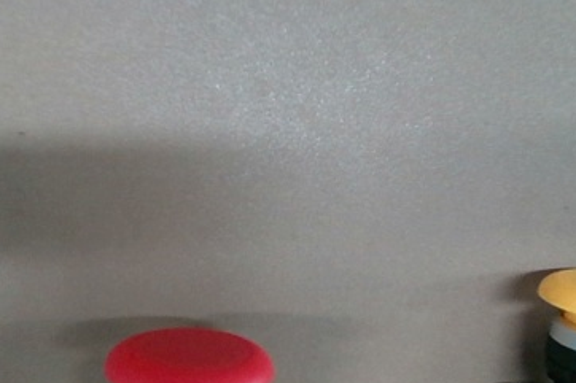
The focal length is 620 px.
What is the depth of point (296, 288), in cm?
17.3
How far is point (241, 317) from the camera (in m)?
0.173
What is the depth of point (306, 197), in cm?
16.7
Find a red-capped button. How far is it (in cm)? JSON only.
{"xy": [185, 372], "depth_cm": 13.5}
